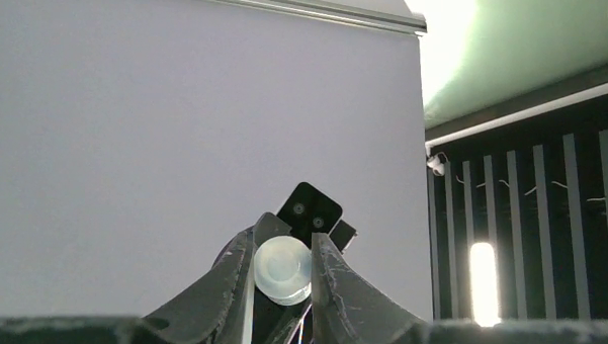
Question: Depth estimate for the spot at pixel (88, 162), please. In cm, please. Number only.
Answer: 73.7

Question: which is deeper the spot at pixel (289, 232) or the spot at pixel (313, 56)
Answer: spot at pixel (313, 56)

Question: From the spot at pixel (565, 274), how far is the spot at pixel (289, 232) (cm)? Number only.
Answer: 192.7

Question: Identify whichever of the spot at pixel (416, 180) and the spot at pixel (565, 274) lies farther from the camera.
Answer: spot at pixel (565, 274)

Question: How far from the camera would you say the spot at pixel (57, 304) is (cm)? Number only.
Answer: 68.7

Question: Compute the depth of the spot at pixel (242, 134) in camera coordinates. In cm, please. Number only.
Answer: 85.4

